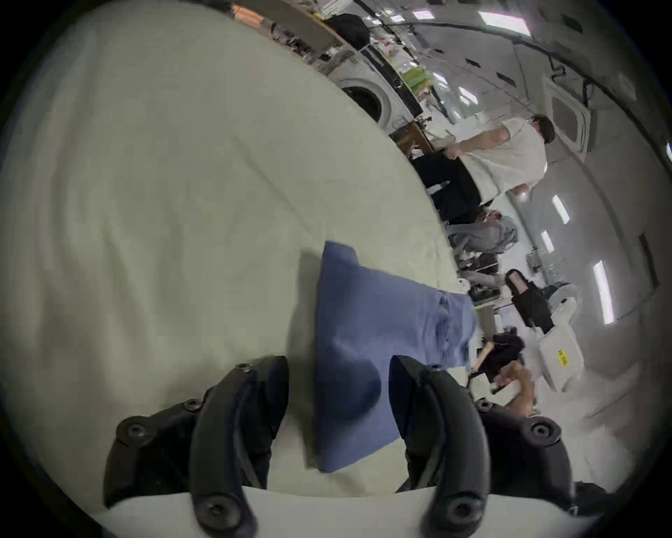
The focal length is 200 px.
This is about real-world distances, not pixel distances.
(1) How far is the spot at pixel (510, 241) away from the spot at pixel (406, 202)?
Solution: 56.0 in.
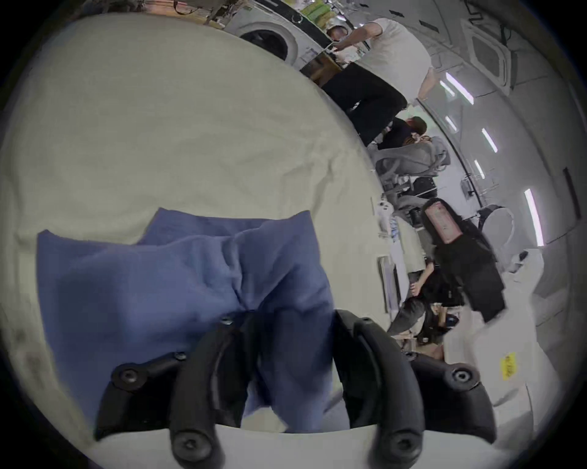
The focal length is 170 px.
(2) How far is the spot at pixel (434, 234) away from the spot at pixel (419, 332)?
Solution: 59.0 in.
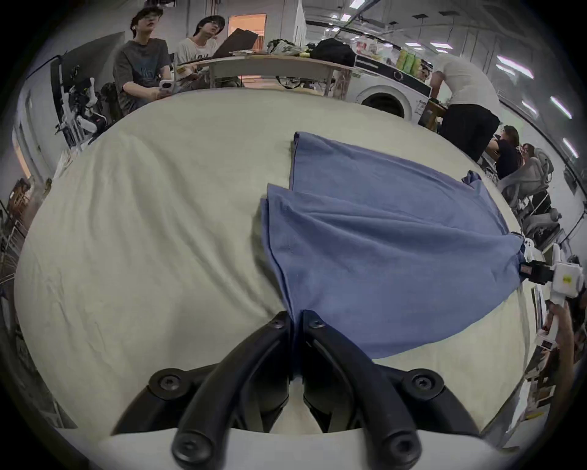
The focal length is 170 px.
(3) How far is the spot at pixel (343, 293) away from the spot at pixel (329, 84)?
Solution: 49.2 in.
